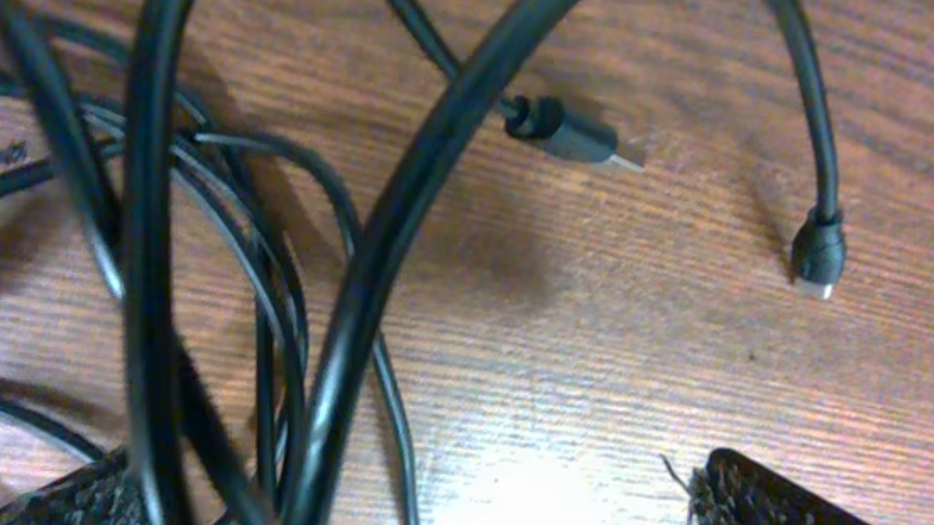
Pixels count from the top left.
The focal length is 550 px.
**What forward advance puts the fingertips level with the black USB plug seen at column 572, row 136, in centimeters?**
4.2 cm along the approach axis.

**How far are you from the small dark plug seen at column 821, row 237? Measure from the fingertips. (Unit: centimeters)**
roughly 10.5 cm

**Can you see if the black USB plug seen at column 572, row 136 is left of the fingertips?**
Nope

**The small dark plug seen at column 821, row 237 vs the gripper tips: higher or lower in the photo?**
The small dark plug seen at column 821, row 237 is higher in the photo.

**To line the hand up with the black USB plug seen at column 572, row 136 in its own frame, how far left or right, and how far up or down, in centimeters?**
The gripper should go 2.6 cm right and 4.9 cm up.

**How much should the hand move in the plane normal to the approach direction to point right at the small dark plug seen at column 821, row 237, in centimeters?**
Go 8.9 cm right and 2.4 cm up.

